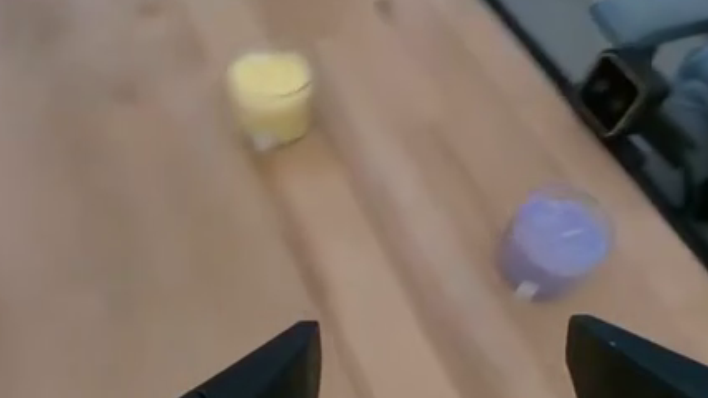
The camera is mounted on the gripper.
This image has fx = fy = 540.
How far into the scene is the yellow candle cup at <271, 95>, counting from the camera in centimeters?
Around 30.9 centimetres.
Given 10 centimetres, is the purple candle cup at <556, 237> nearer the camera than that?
No.
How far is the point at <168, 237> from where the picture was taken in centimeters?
Around 29.1 centimetres.
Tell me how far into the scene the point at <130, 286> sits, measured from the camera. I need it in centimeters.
Around 27.3 centimetres.
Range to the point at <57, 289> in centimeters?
Around 26.8 centimetres.
